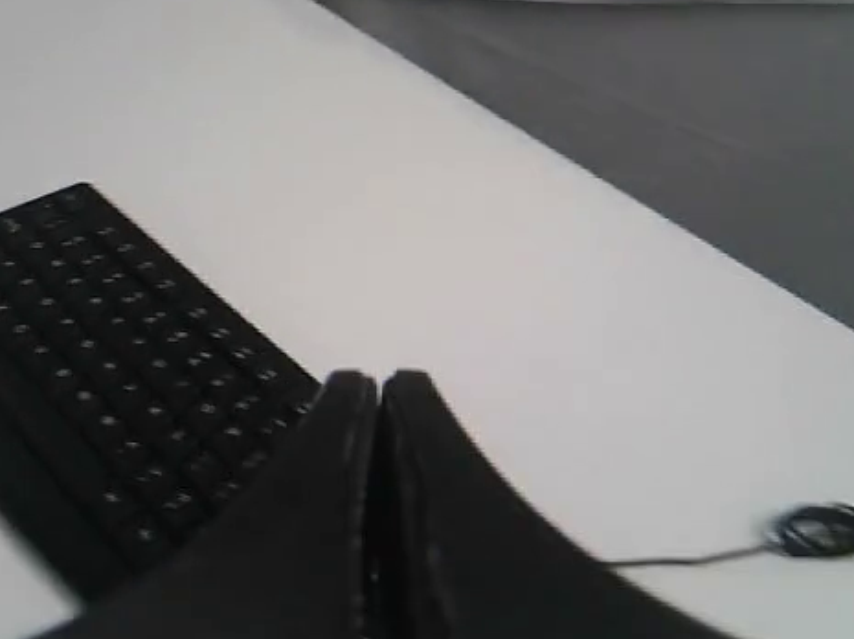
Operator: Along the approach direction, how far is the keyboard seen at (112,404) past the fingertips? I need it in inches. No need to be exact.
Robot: Around 11 in
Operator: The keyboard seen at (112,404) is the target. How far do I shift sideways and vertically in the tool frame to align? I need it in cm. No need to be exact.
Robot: Left by 12 cm and down by 15 cm
